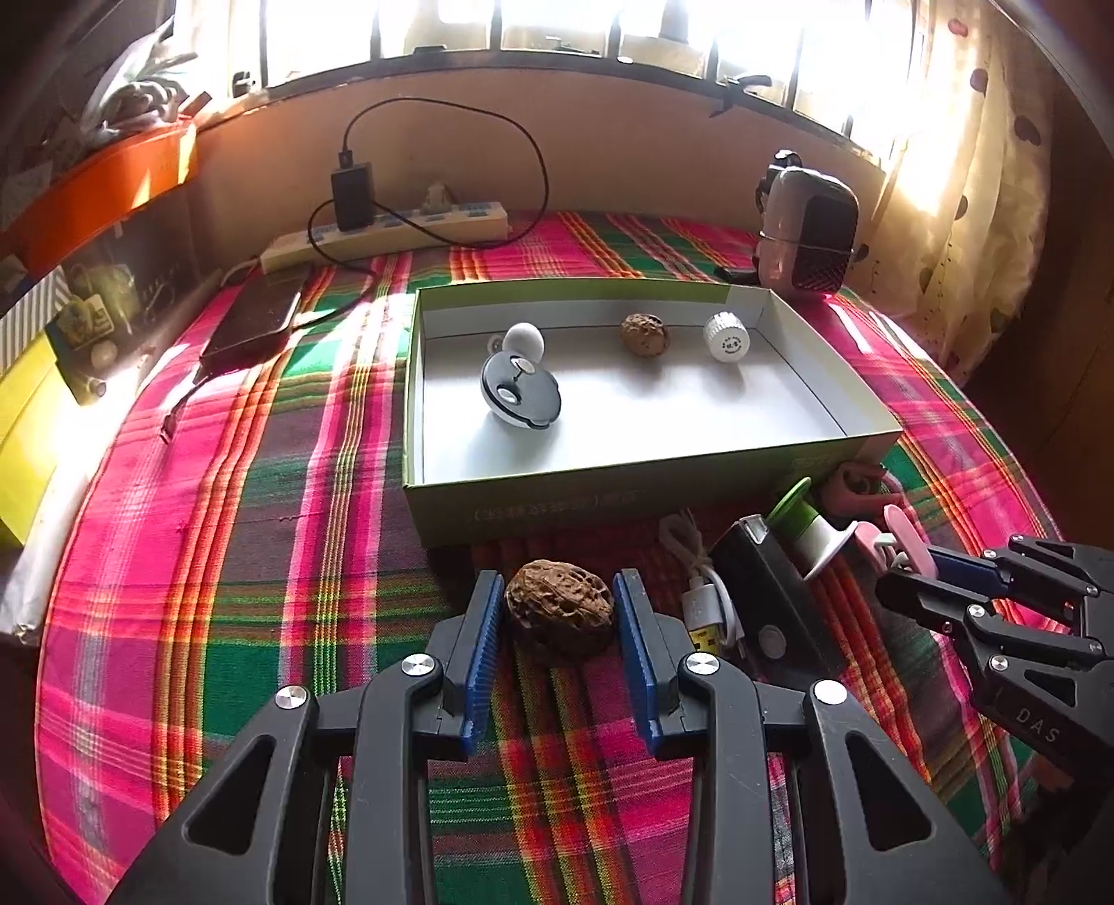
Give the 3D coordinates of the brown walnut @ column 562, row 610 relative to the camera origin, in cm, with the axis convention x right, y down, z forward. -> 0.1, 3.4, 10.2
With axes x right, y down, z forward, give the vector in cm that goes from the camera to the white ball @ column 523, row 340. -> -1.7, -6.7, 20.9
